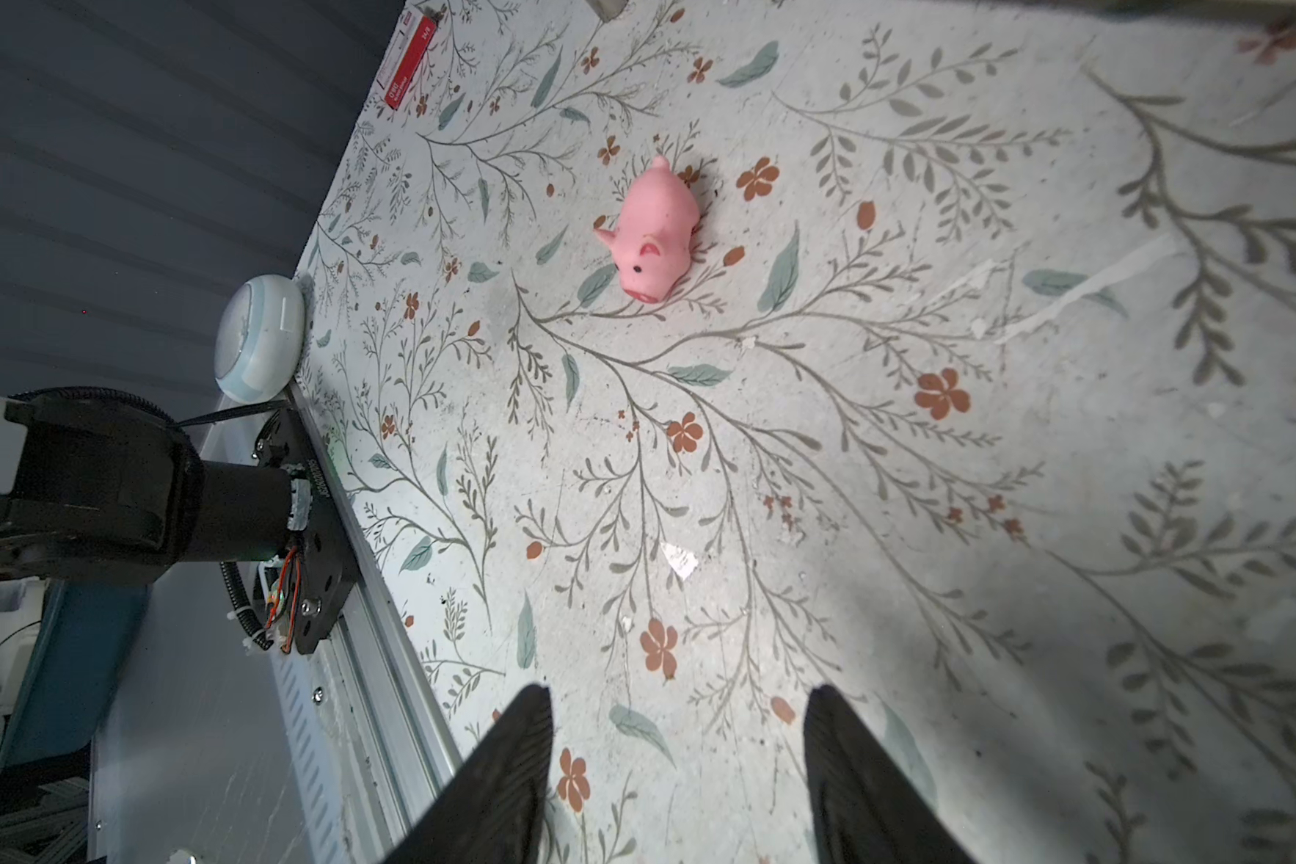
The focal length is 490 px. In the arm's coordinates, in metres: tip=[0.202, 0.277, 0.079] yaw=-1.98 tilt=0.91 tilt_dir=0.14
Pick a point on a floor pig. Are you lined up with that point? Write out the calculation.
Floor pig: pixel (657, 228)
Where the gripper would land if it went straight down: (801, 661)
Offset right in the image ≈ -0.035 m
Offset up in the image ≈ 0.142 m
Image right, in the arm's axes = (cos(yaw), sin(yaw)) = (cos(-1.98), sin(-1.98)) = (-0.398, -0.917)
Image up, in the arm's axes = (-sin(yaw), cos(yaw)) = (0.917, -0.398)
Move = offset right × image right + offset up × image up = -0.035 × (-0.398, -0.917) + 0.142 × (0.917, -0.398) = (0.144, -0.024) m
Goal = tip + move = (0.202, 0.277) + (0.144, -0.024) = (0.346, 0.253) m
Length of the move = √(0.144² + (-0.024)²) = 0.146 m
Lined up (within 0.02 m)? 0.146 ≥ 0.02, so no
